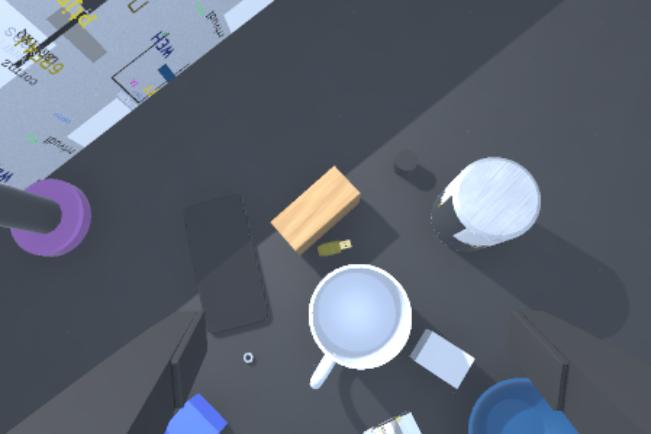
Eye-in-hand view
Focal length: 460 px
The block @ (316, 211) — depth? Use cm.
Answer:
47.1 cm
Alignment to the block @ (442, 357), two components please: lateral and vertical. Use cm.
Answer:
11.6 cm right, 18.6 cm down
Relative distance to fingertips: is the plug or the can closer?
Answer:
The can
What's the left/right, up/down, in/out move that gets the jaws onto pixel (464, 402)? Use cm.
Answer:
14.5 cm right, 24.3 cm down, 31.3 cm forward
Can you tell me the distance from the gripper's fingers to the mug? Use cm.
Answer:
38.9 cm
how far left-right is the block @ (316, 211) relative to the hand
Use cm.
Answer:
0.7 cm left
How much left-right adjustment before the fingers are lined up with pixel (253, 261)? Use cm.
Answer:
7.6 cm left
